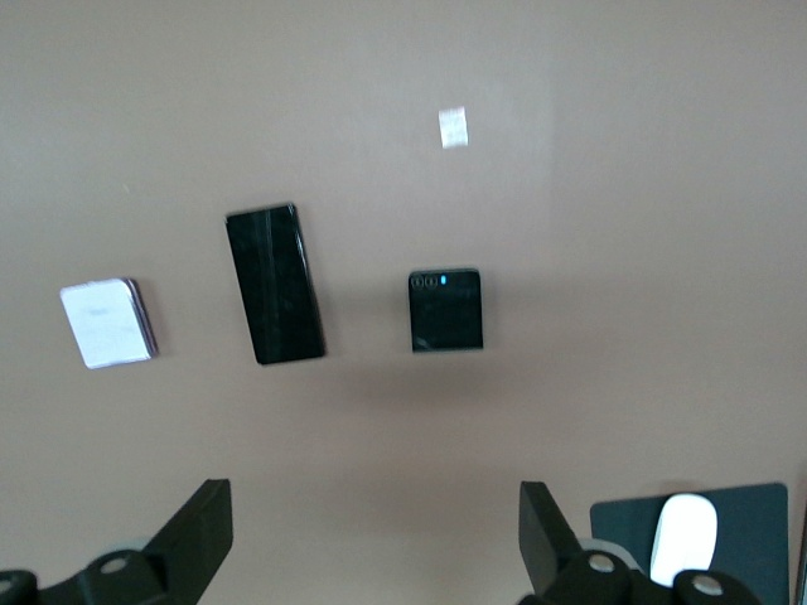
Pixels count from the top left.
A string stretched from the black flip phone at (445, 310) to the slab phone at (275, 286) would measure 17.1 cm.
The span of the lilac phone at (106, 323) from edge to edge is 8.1 cm.
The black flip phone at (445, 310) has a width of 7.0 cm.
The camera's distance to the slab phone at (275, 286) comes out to 48.9 cm.
